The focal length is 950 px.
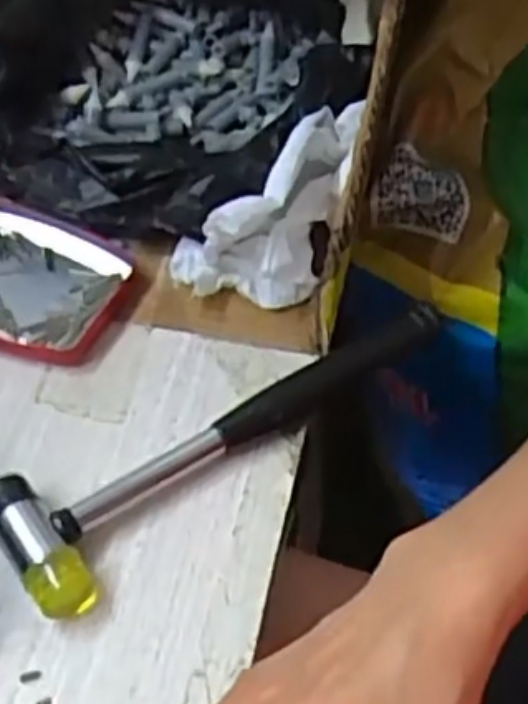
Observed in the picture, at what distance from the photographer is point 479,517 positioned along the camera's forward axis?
32.8 centimetres

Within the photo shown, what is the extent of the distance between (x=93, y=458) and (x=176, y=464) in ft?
0.141

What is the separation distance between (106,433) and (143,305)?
7.7 centimetres

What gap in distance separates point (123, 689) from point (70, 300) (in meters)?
0.200

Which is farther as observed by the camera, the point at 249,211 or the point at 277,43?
the point at 277,43

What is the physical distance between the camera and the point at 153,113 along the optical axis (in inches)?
22.22

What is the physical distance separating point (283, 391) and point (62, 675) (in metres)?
0.160

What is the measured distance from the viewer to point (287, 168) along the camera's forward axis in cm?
45.3

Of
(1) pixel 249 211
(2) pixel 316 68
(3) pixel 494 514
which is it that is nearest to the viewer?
(3) pixel 494 514

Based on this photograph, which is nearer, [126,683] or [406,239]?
[126,683]

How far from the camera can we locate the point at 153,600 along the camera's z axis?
0.389 m

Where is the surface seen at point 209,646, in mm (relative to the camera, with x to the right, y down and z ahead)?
(-22, 116, 376)

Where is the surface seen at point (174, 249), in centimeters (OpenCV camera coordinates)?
(-4.7, -5.4, 50.0)

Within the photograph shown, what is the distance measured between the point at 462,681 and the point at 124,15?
0.463m

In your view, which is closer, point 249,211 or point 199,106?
point 249,211

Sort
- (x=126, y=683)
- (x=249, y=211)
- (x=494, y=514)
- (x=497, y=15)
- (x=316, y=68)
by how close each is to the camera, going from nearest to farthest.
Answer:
(x=494, y=514), (x=126, y=683), (x=249, y=211), (x=316, y=68), (x=497, y=15)

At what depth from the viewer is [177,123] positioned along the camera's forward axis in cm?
56.6

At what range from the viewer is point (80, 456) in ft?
1.422

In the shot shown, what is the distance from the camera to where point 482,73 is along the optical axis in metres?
0.598

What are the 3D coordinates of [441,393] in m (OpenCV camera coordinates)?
(0.128, 0.030, 0.682)

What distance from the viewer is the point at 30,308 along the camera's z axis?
48.2cm

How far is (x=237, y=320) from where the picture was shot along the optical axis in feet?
1.590
